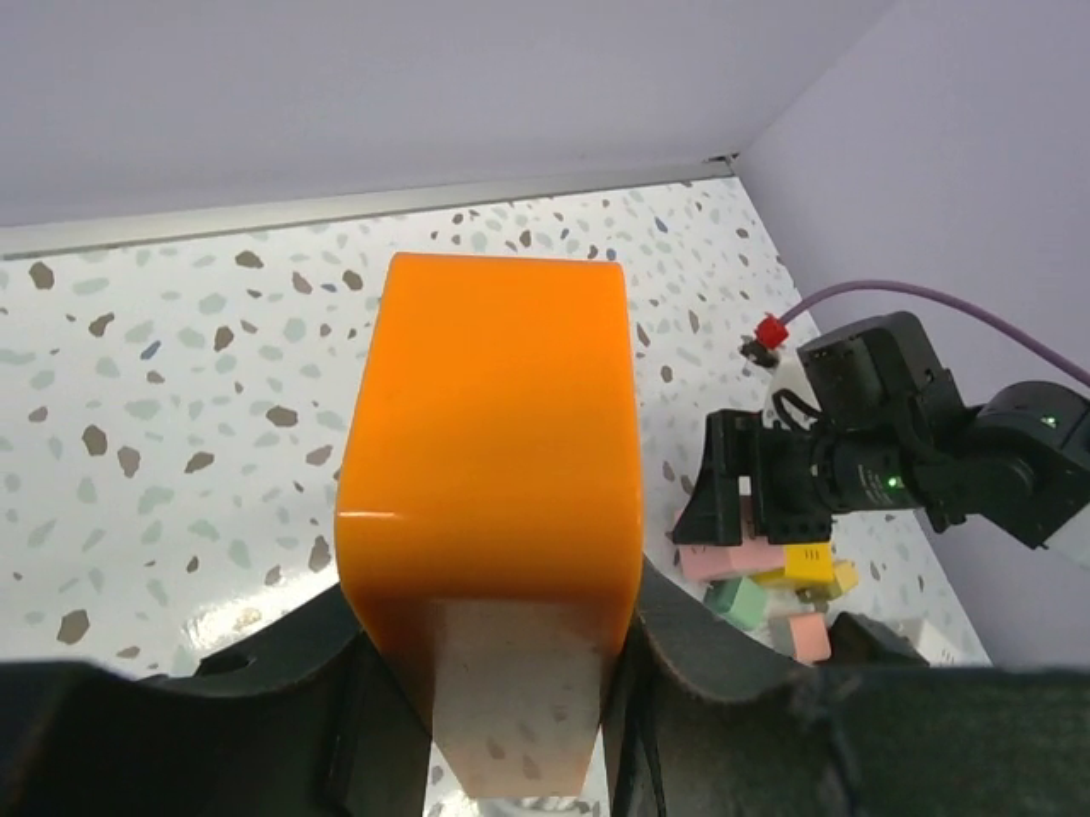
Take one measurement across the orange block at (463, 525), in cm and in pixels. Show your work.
True size ≈ 3.3 cm
Edges: (336, 525), (641, 525)
Size in pixels = 641 − 336 = 305 px
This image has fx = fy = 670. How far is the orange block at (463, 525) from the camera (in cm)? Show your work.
Distance = focal length × true size ÷ size in pixels = 670 × 3.3 ÷ 305 = 7.2 cm
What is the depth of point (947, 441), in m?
0.372
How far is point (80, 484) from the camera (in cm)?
40.3
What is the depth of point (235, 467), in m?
0.447
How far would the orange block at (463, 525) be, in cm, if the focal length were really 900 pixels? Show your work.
Distance = focal length × true size ÷ size in pixels = 900 × 3.3 ÷ 305 = 9.7 cm
